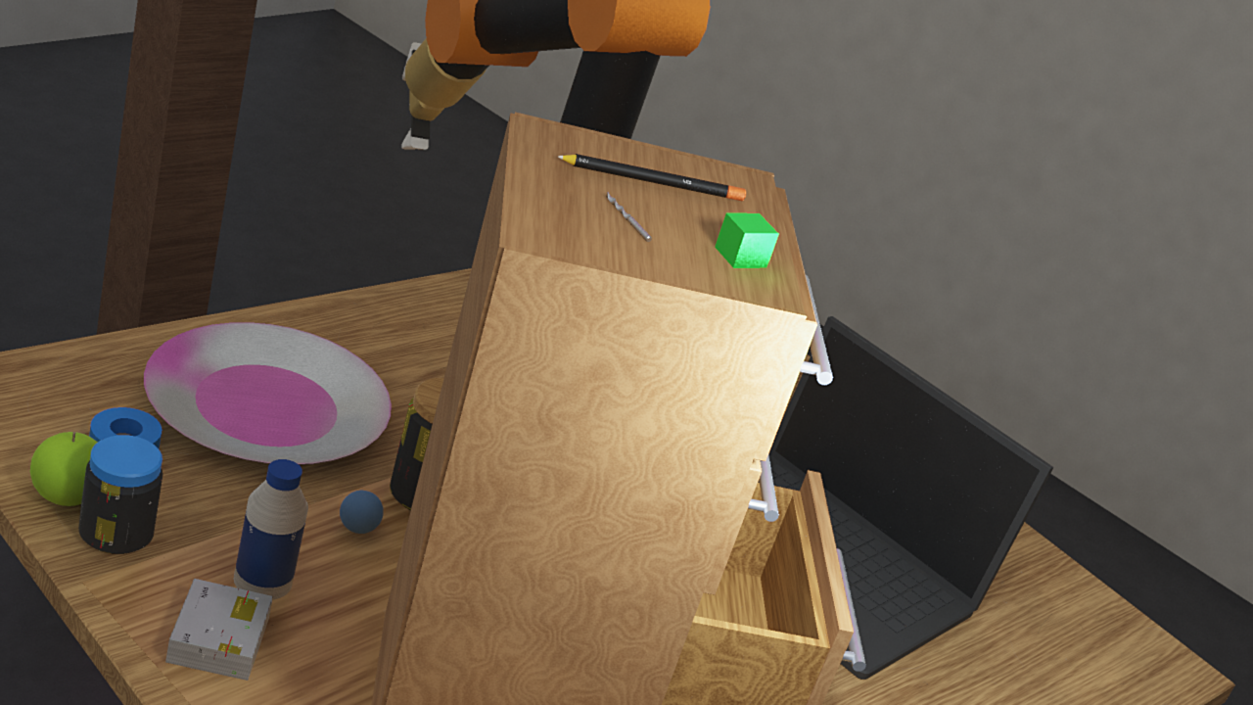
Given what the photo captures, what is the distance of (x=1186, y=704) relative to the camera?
1.796 meters

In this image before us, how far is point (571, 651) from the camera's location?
51.80 inches

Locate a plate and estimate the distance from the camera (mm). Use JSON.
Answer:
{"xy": [267, 393], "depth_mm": 1825}

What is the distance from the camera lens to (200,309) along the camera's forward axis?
10.723 ft

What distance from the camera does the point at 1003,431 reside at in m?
4.079

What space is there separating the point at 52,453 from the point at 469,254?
2.644m

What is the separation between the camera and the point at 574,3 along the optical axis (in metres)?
1.539

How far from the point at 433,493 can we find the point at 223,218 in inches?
113.83

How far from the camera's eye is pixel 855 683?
167.9 centimetres

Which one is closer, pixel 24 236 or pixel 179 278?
pixel 179 278

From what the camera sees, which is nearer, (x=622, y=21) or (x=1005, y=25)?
(x=622, y=21)

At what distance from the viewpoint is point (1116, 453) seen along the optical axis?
12.792 ft

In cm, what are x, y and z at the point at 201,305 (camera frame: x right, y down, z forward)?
(-82.4, -9.0, 326.5)

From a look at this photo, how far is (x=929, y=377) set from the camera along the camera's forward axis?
4.180 meters

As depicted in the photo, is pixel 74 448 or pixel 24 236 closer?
pixel 74 448

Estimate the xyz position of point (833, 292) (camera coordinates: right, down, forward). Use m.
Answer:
(0.529, -0.154, 4.306)

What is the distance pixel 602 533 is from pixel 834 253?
309.3cm

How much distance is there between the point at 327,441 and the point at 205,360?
17.8 centimetres
